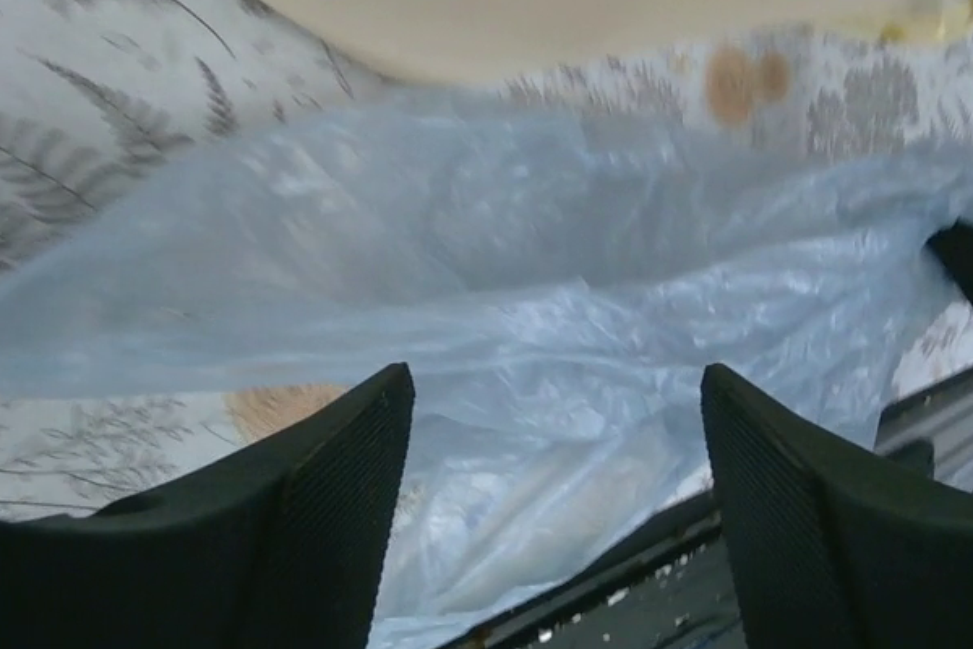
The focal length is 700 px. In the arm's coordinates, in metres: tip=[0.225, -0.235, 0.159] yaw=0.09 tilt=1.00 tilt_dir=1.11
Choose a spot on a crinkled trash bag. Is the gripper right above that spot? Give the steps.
Crinkled trash bag: pixel (548, 253)
Going straight down, the gripper lands at: (330, 310)
Offset right in the picture ~ 0.104 m
Offset up in the picture ~ 0.019 m
Picture right, in the arm's axes = (cos(yaw), sin(yaw)) = (cos(0.09), sin(0.09)) = (0.996, 0.090)
Picture up, in the arm's axes = (-sin(yaw), cos(yaw)) = (-0.090, 0.996)
Move = offset right * picture right + offset up * picture up = 0.104 * (0.996, 0.090) + 0.019 * (-0.090, 0.996) = (0.102, 0.028) m
New position = tip + move = (0.225, -0.235) + (0.102, 0.028) = (0.327, -0.207) m
Length of the move = sqrt(0.102**2 + 0.028**2) = 0.106 m
Lined up (within 0.02 m)? 0.106 >= 0.02, so no
